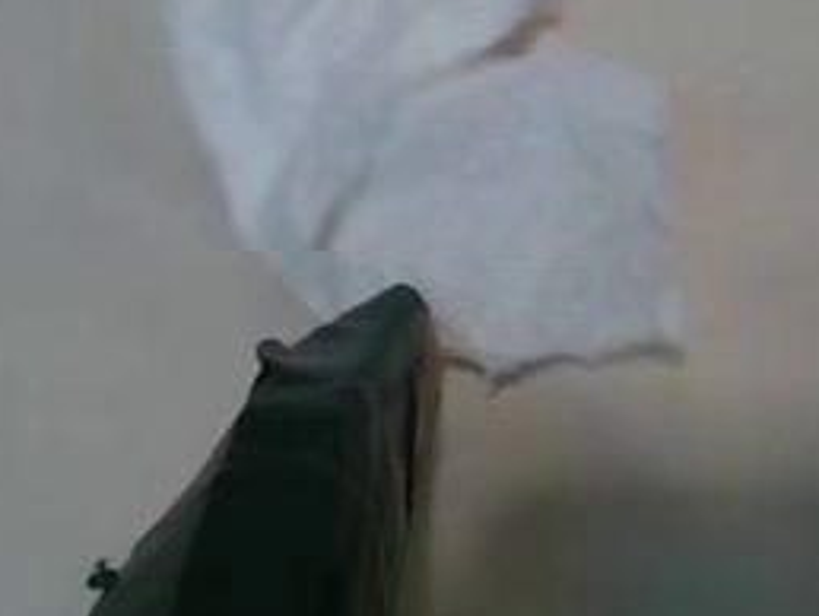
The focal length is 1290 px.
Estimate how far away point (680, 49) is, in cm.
12.3
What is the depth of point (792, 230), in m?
0.112
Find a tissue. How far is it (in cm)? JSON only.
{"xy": [414, 122], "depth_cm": 11.9}
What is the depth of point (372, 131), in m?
0.118
